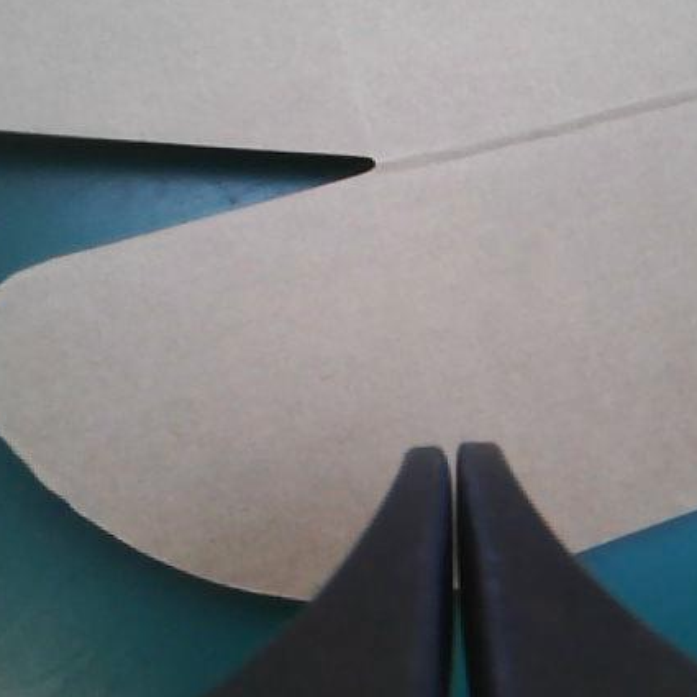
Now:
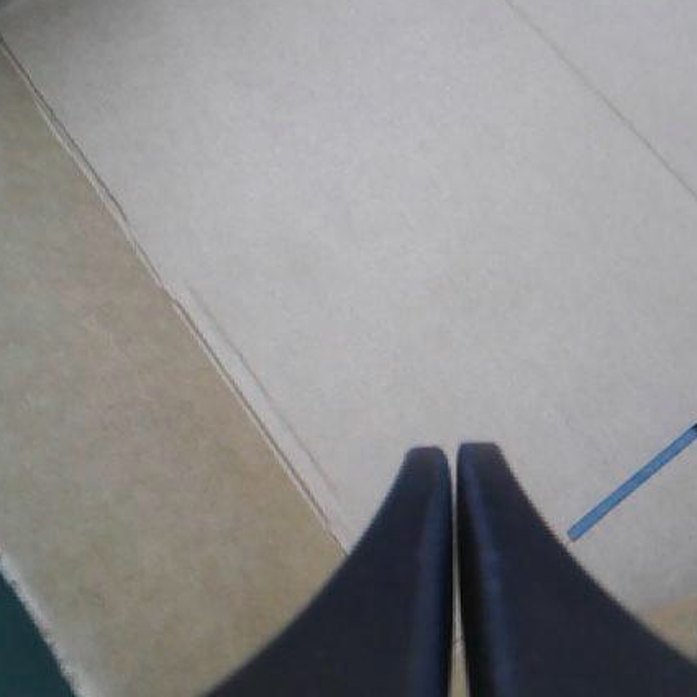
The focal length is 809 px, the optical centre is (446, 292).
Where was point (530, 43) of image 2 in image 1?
out of view
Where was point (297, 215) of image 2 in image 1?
out of view
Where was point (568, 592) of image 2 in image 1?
on the gripper
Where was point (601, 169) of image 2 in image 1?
out of view
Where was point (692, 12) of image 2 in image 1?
out of view
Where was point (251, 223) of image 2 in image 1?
out of view
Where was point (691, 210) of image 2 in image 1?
out of view
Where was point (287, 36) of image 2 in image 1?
out of view
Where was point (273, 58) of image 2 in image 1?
out of view
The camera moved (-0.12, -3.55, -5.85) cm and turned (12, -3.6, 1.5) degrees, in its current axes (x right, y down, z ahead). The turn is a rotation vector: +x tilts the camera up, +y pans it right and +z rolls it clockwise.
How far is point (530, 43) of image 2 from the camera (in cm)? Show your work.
In image 1: out of view, so can't triangulate
Depth ~ 32.1 cm
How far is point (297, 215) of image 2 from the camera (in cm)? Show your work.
In image 1: out of view, so can't triangulate
Depth ~ 28.8 cm
